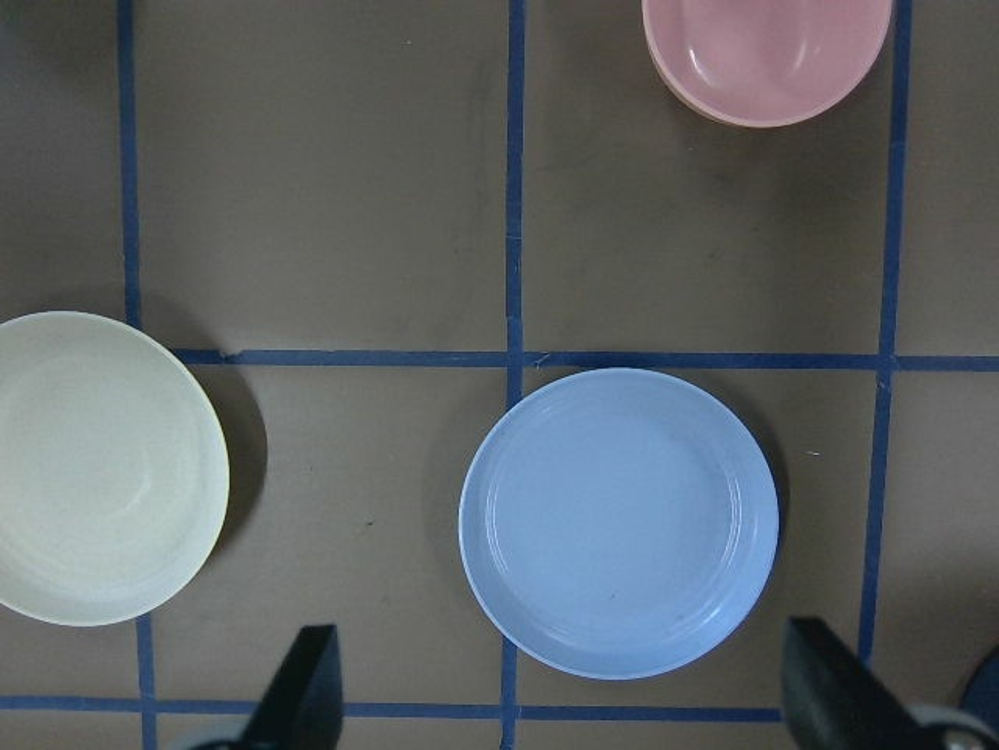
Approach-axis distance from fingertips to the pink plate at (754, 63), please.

311 millimeters

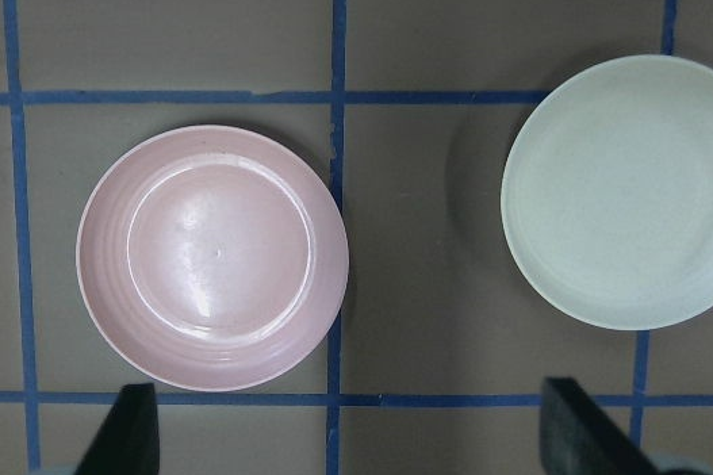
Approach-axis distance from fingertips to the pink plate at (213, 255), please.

328 millimeters

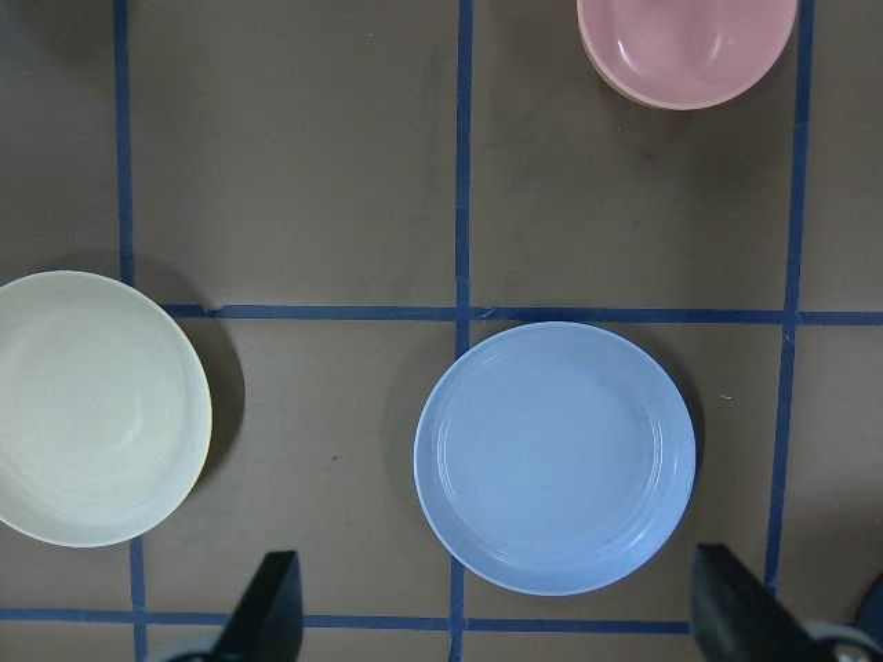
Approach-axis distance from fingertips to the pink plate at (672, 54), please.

313 millimeters

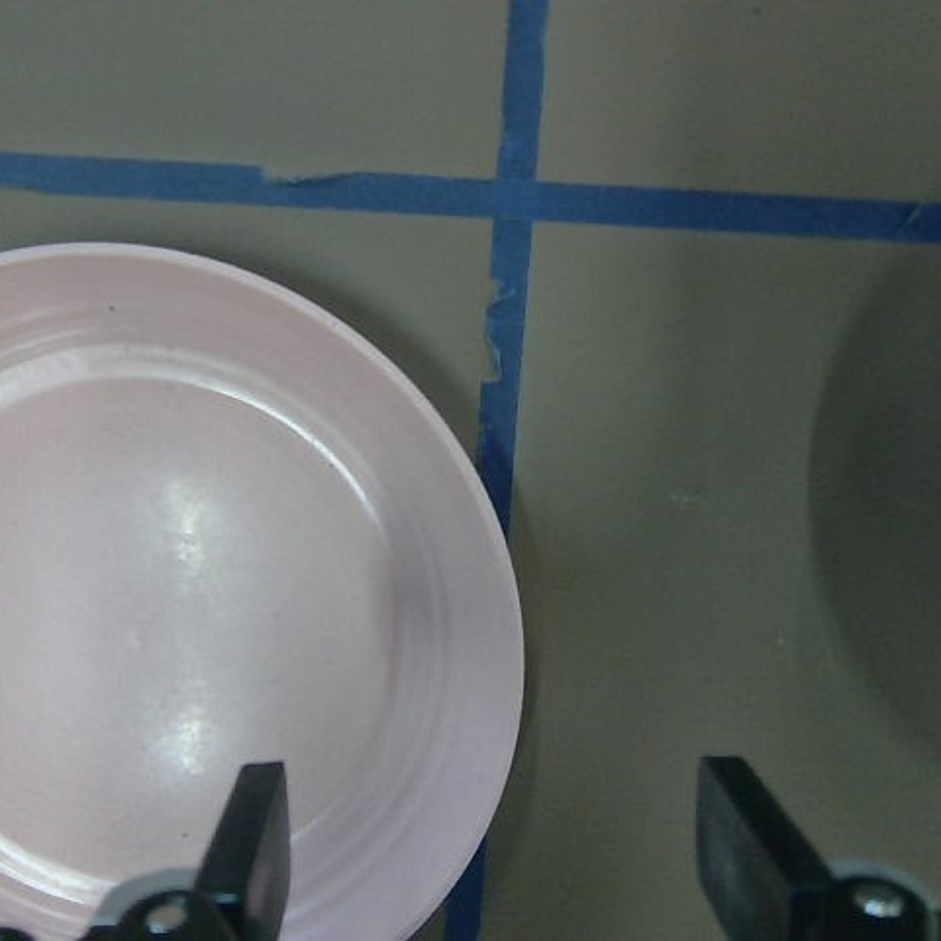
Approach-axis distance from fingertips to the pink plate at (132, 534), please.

86 millimeters

